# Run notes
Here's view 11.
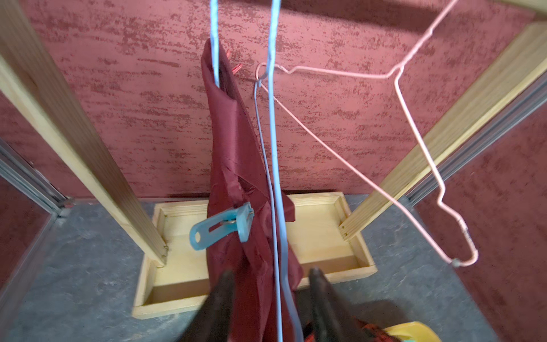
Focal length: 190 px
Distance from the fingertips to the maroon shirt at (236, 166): 6.7 centimetres.
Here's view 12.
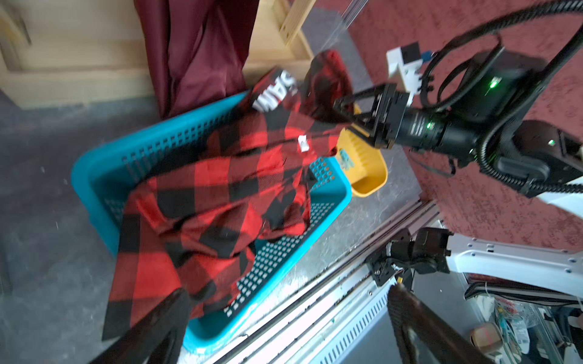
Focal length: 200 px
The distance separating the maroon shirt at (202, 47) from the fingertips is 31.9 centimetres.
